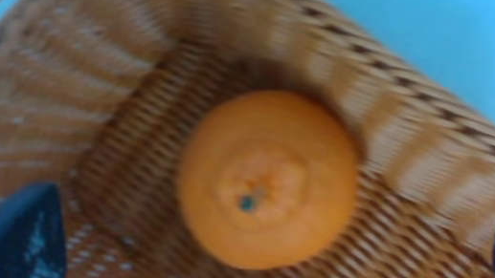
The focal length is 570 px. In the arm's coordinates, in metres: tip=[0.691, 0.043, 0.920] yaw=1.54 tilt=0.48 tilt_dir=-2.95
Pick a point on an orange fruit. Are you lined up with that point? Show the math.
Orange fruit: pixel (266, 183)
Where the gripper would land: (302, 168)
Offset right in the picture ≈ -0.016 m
Offset up in the picture ≈ -0.006 m
Picture right, in the arm's axes = (cos(yaw), sin(yaw)) = (cos(1.54), sin(1.54)) = (0.031, 1.000)
Picture up, in the arm's axes = (-sin(yaw), cos(yaw)) = (-1.000, 0.031)
Move = offset right * picture right + offset up * picture up = -0.016 * (0.031, 1.000) + (-0.006) * (-1.000, 0.031) = (0.006, -0.016) m
Target = tip + move = (0.691, 0.043) + (0.006, -0.016) = (0.697, 0.027) m
Length of the move = sqrt(0.006^2 + (-0.016)^2) = 0.017 m
Lined up (within 0.02 m)? 0.017 < 0.02, so yes
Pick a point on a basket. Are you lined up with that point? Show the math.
Basket: pixel (154, 16)
Where the gripper would land: (302, 168)
Offset right in the picture ≈ -0.073 m
Offset up in the picture ≈ 0.074 m
Picture right, in the arm's axes = (cos(yaw), sin(yaw)) = (cos(1.54), sin(1.54)) = (0.031, 1.000)
Picture up, in the arm's axes = (-sin(yaw), cos(yaw)) = (-1.000, 0.031)
Move = offset right * picture right + offset up * picture up = -0.073 * (0.031, 1.000) + 0.074 * (-1.000, 0.031) = (-0.076, -0.071) m
Target = tip + move = (0.691, 0.043) + (-0.076, -0.071) = (0.615, -0.028) m
Length of the move = sqrt((-0.076)^2 + (-0.071)^2) = 0.104 m
Lined up (within 0.02 m)? 0.104 >= 0.02, so no
